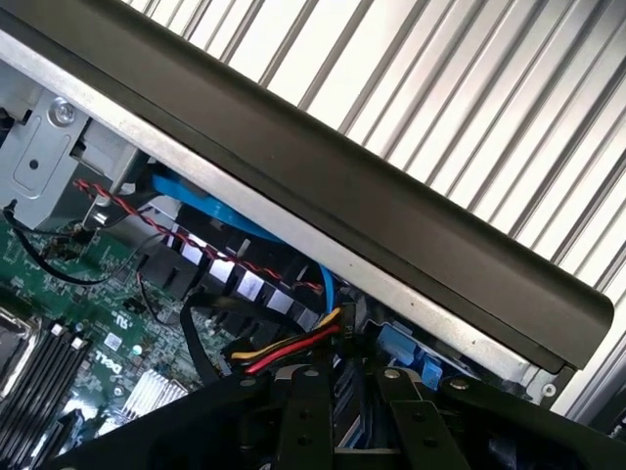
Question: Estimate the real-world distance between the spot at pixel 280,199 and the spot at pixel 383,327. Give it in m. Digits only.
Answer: 0.07

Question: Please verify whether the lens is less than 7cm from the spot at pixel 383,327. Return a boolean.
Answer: False

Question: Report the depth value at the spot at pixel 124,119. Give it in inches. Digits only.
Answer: 6

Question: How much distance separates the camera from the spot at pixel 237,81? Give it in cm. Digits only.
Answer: 16

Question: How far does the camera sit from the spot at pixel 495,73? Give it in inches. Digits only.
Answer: 12

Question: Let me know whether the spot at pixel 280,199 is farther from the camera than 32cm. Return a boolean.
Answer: False

